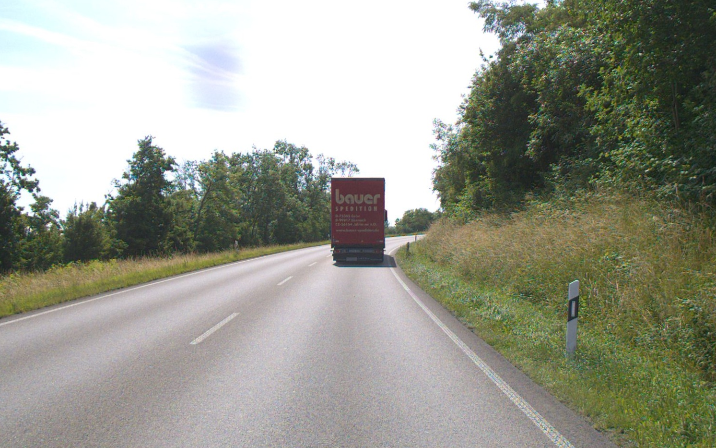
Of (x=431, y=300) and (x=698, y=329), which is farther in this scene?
(x=431, y=300)

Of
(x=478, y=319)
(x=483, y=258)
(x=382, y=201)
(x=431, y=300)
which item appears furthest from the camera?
(x=382, y=201)

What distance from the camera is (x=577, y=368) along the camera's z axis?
8528 mm

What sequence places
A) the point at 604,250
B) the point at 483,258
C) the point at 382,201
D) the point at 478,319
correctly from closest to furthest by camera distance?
the point at 478,319 < the point at 604,250 < the point at 483,258 < the point at 382,201

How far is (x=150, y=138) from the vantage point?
2980 inches

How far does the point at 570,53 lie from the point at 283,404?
22553 mm

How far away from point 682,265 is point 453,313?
523 cm

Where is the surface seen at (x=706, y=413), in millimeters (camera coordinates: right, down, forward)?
(2799, 1446, 6211)

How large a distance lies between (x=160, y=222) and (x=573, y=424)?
242 feet

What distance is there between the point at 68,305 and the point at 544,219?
12395mm

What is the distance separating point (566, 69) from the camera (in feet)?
86.4

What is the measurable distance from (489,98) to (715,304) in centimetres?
2532

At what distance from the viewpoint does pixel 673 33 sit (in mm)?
14118

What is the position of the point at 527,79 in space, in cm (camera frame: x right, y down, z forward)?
(605, -492, 2770)

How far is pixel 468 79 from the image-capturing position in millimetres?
37462

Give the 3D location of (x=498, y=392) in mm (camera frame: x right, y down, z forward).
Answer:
(1382, 1569, 7576)

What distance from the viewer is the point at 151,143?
248 feet

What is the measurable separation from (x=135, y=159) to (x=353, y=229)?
47.5 metres

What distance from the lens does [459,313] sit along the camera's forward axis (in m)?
14.9

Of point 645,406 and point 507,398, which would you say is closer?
point 645,406

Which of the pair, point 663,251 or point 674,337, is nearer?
point 674,337

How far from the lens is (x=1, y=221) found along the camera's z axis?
150ft

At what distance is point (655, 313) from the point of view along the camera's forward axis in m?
11.1
